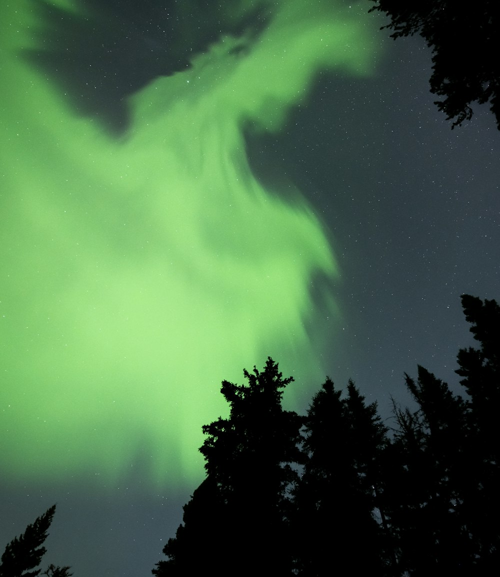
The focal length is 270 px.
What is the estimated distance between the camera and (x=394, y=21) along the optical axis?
7531mm

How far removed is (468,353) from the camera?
15.8m

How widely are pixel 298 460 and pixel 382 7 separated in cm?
1510

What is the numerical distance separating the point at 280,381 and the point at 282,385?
208 mm

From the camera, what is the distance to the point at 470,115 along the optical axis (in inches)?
312

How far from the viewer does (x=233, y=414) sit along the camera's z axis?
11.6m

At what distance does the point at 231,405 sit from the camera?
11820 millimetres

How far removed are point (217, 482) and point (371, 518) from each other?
6.40 meters

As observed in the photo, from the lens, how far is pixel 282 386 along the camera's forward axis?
12.8 meters

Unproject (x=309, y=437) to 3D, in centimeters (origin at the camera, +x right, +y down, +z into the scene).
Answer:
(304, 756, 1401)

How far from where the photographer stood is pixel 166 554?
743 inches

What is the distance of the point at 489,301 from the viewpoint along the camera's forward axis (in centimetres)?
1491

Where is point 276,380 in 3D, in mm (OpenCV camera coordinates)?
(1239, 4274, 12734)

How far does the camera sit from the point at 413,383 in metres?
17.8

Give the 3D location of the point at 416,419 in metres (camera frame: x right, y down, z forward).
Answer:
(8.17, 6.43, 13.46)
